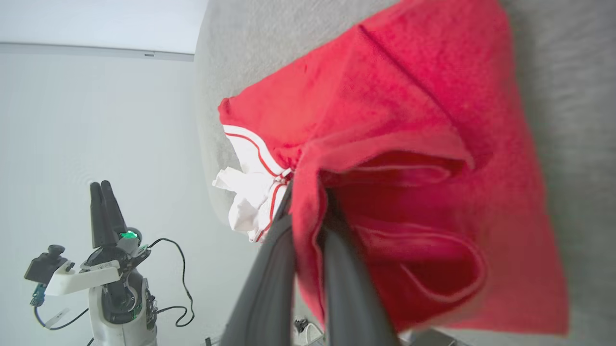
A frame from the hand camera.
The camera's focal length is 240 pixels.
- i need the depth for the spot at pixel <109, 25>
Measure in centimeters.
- 74.5 cm
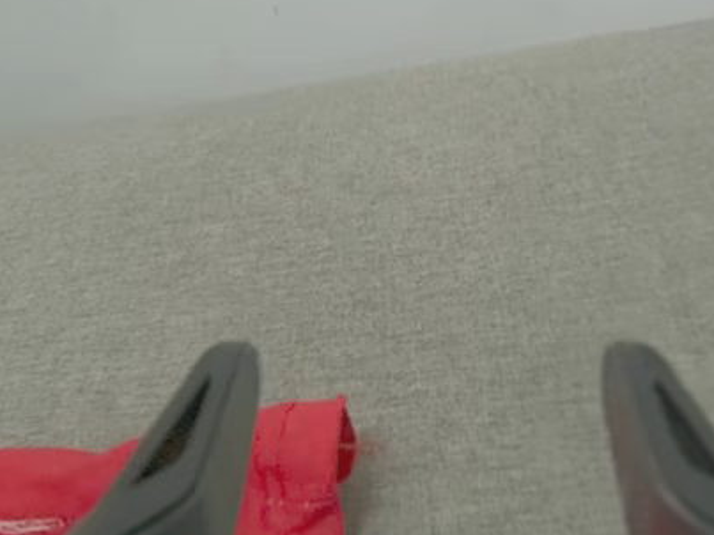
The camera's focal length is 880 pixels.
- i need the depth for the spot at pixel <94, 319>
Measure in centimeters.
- 26.4 cm
